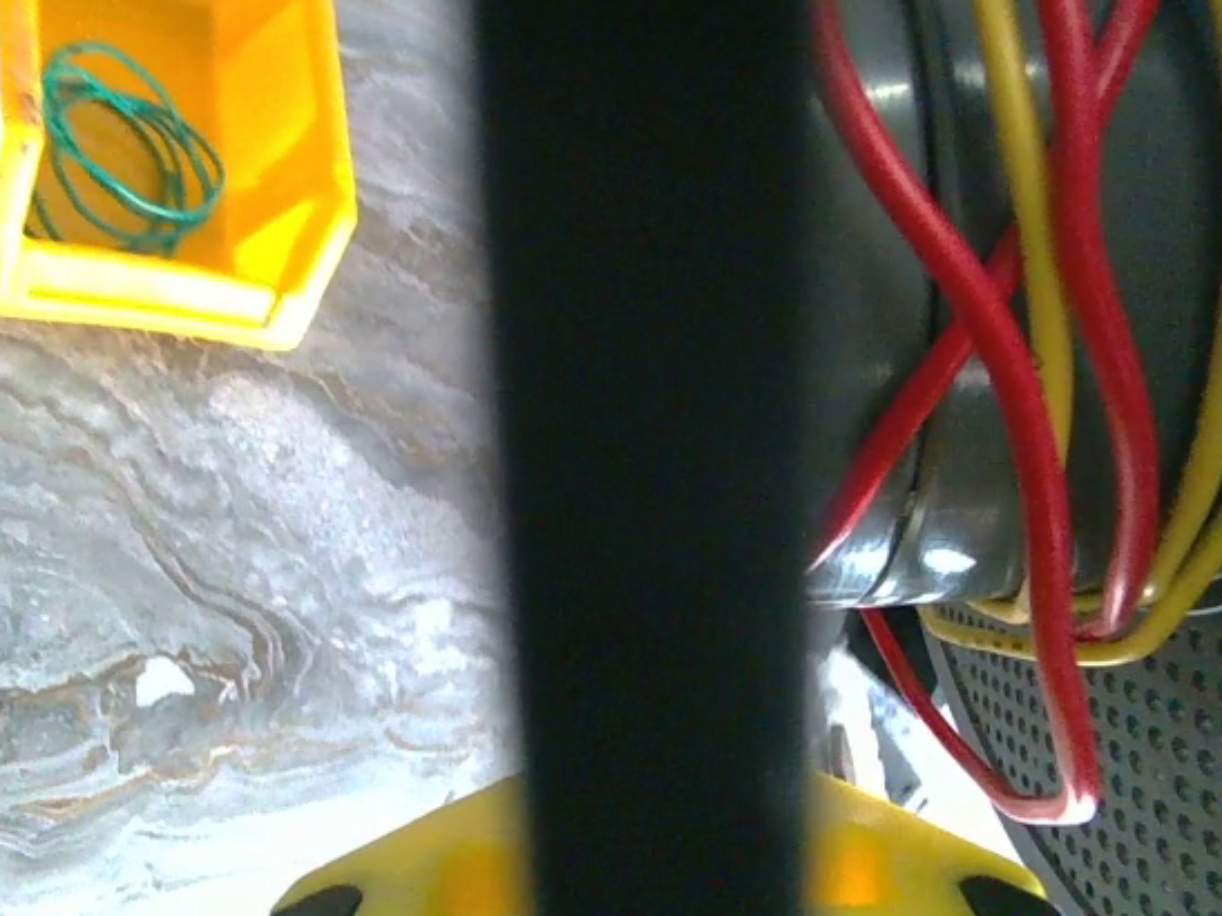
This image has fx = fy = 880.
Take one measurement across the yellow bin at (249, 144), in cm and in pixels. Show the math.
True size ≈ 12.3 cm
Edge pixels: (2, 109), (349, 140)
Apparent size = sqrt((349 - 2)^2 + (140 - 109)^2) = 348 px
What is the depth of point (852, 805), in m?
0.074
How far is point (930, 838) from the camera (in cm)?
6.8
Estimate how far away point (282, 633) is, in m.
0.378
